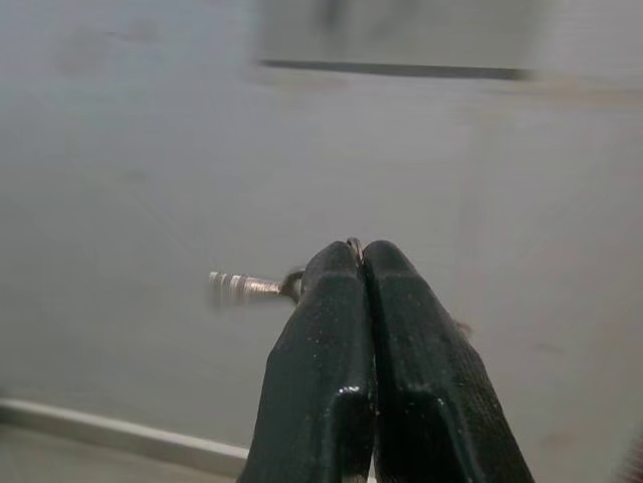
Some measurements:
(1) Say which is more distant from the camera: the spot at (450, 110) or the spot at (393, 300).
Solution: the spot at (450, 110)
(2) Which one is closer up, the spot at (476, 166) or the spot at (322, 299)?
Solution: the spot at (322, 299)
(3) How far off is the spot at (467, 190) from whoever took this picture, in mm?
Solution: 530 mm
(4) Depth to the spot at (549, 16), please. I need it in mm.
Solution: 424 mm
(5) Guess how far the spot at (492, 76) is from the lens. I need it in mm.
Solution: 462 mm
